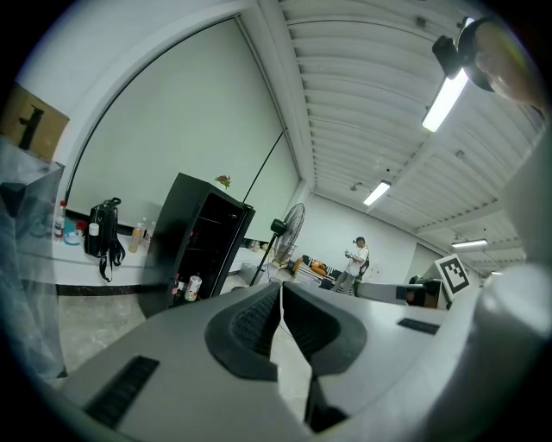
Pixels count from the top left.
1. Give me the range from the camera to the spot at pixel (342, 116). Answer in a sentence.
The distance from the camera to the spot at pixel (342, 116) comes out to 1.543m.
2. distance from camera to the spot at pixel (190, 135)? Use a full sentence.
The camera sees the spot at pixel (190, 135) at a depth of 0.858m.
3. Can you see whether the fridge at (203, 238) or the spot at pixel (218, 150) is farther from the camera? Use a full sentence.
Looking at the fridge at (203, 238) and the spot at pixel (218, 150), the one further back is the spot at pixel (218, 150).
4. dist the fridge at (203, 238) to the spot at pixel (306, 256)? Use a full sentence.
The 3D distance between the fridge at (203, 238) and the spot at pixel (306, 256) comes to 3.412m.
5. Quick sanity check: the spot at pixel (209, 177) more than 2.8m out from the camera?
no
6. Identify the one closer to the camera: the spot at pixel (219, 119) or the spot at pixel (268, 227). Use a full sentence.
Measured from the camera, the closer of the spot at pixel (219, 119) and the spot at pixel (268, 227) is the spot at pixel (219, 119).
